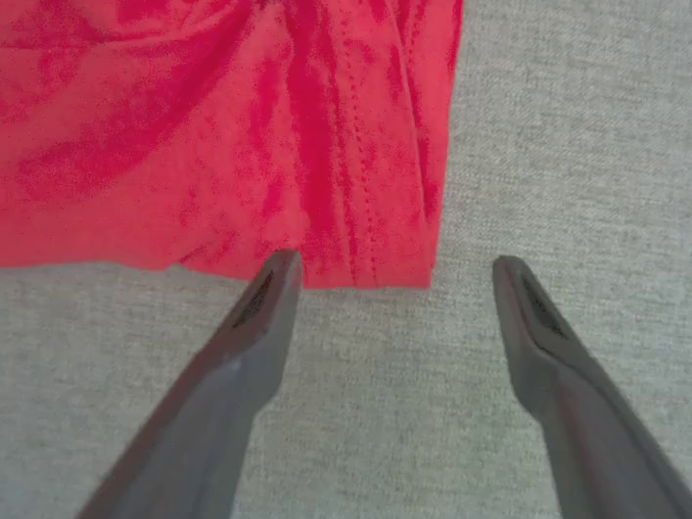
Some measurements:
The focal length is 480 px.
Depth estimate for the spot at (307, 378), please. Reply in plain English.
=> The z-distance from the camera to the spot at (307, 378) is 13.1 cm.
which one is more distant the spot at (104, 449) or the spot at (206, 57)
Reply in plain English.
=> As for the spot at (104, 449) and the spot at (206, 57), the farther away is the spot at (104, 449).
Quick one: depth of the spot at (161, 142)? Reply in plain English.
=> The spot at (161, 142) lies at roughly 11.7 cm from the camera.
